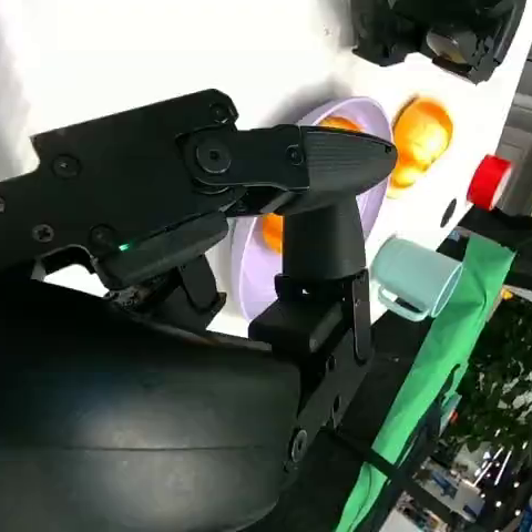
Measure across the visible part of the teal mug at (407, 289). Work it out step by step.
Actual span ≈ 9.4 cm
Edge pixels: (397, 313), (425, 248)
Span in pixels = √((425 − 397)² + (313 − 248)²) = 71 px
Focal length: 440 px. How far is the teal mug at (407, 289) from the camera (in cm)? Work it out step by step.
Distance from the camera = focal length × actual span ÷ span in pixels = 440 × 9.4 ÷ 71 = 58.3 cm
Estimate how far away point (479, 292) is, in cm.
113.1
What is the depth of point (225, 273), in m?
0.298
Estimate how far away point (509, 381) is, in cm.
411.8
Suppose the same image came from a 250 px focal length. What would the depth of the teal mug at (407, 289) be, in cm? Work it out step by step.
Distance from the camera = focal length × actual span ÷ span in pixels = 250 × 9.4 ÷ 71 = 33.1 cm
